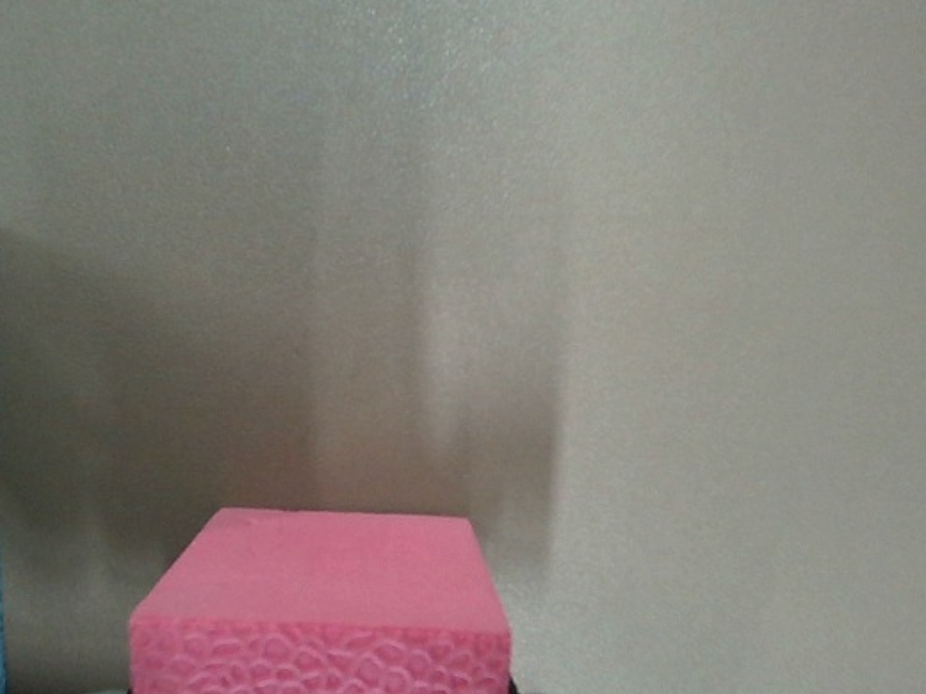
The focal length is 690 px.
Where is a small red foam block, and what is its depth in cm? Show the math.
Location: (323, 653)
Endpoints: (132, 674), (508, 674)
Size in pixels = 508 - 132 = 376 px
Physical size: about 5.9 cm
Distance from the camera = focal length * physical size / size in pixels = 690 * 5.9 / 376 = 10.8 cm
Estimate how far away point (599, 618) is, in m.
0.172
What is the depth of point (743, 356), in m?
0.163
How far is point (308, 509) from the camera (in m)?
0.165
